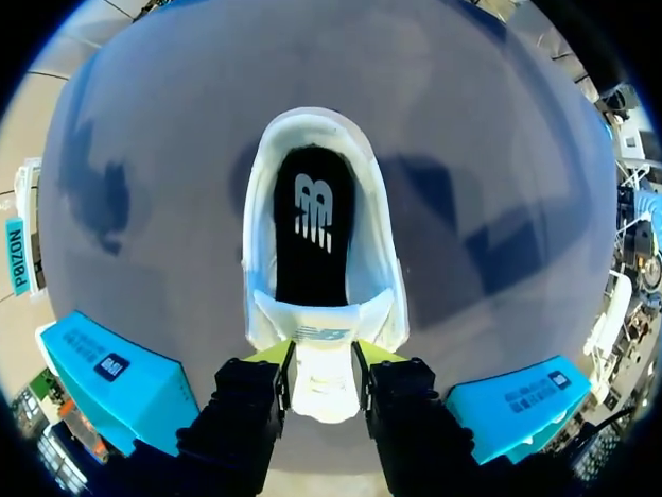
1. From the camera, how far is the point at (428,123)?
18.9 cm, roughly.
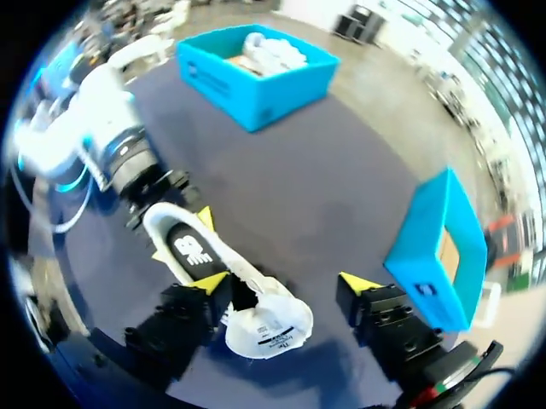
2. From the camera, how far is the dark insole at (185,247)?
23.5 cm, roughly.
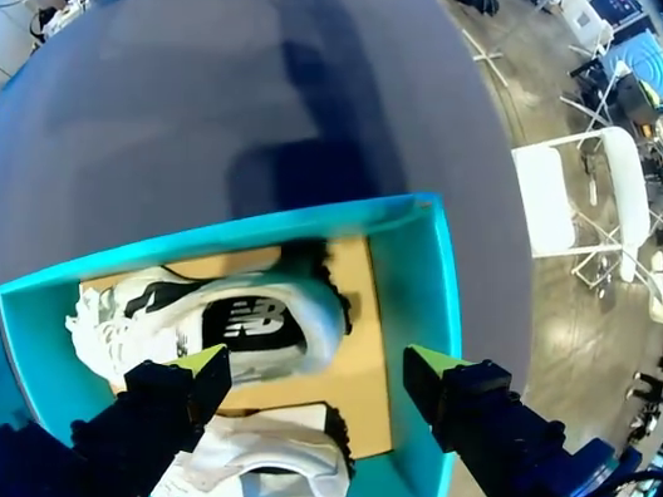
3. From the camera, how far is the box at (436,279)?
13.5 cm, roughly.
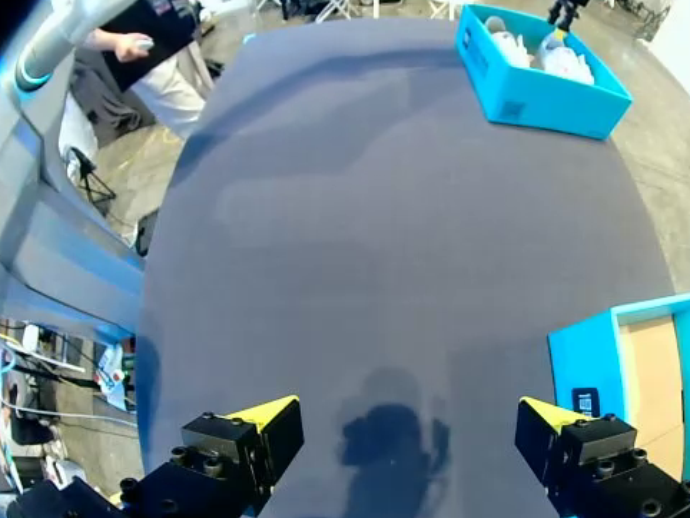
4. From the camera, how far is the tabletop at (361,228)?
42.9 cm, roughly.
